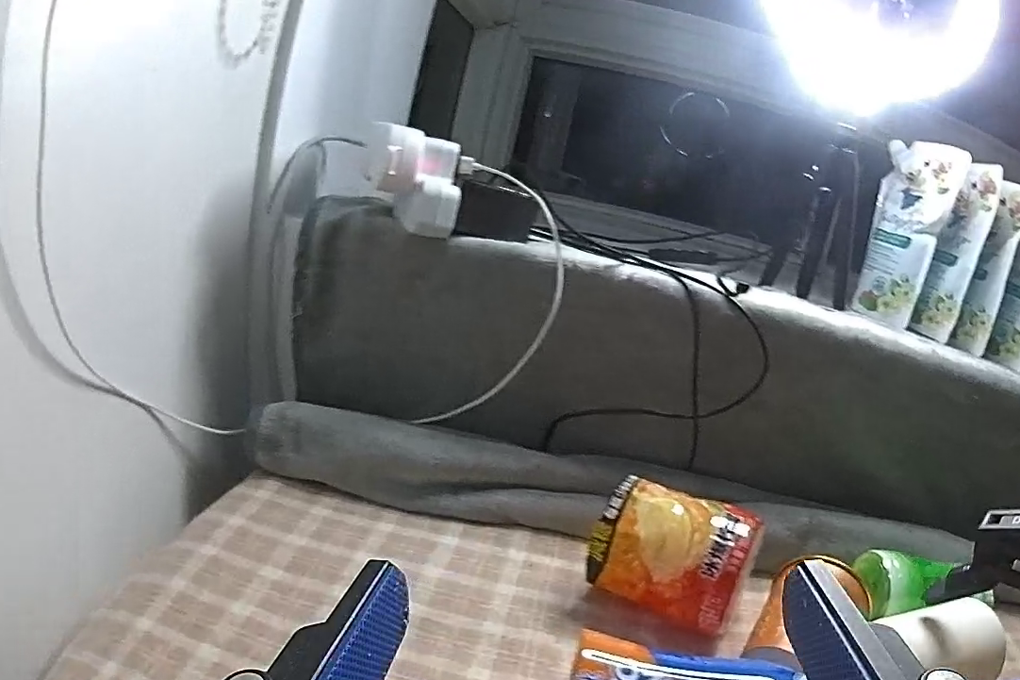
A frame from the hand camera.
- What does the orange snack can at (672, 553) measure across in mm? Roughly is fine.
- roughly 92 mm
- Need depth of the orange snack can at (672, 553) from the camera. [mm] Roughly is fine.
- roughly 327 mm
